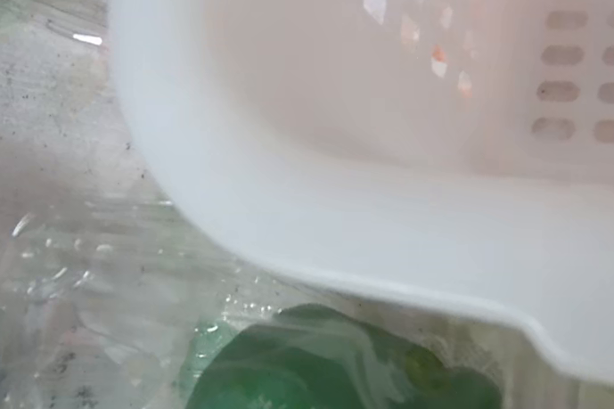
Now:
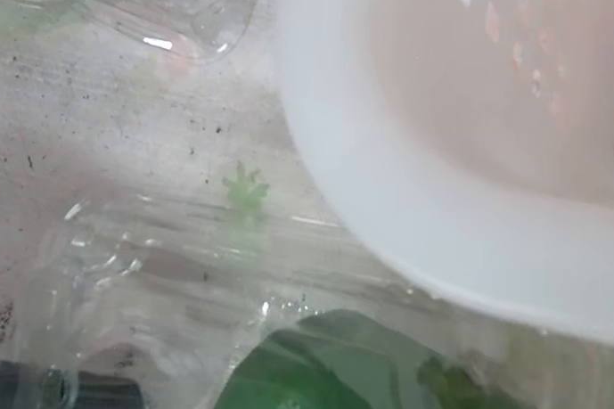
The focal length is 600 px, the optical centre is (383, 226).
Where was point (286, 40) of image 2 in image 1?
[119, 20]
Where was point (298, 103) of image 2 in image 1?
[127, 83]
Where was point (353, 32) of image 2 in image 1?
[181, 10]
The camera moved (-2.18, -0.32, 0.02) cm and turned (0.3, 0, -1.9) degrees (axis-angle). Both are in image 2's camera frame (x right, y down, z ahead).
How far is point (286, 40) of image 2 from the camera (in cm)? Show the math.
In image 1: (119, 20)
Lens distortion: small, but non-square pixels can throw off triangulation
Depth ~ 8.1 cm
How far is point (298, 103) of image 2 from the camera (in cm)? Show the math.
In image 1: (127, 83)
Lens distortion: small, but non-square pixels can throw off triangulation
Depth ~ 7.8 cm
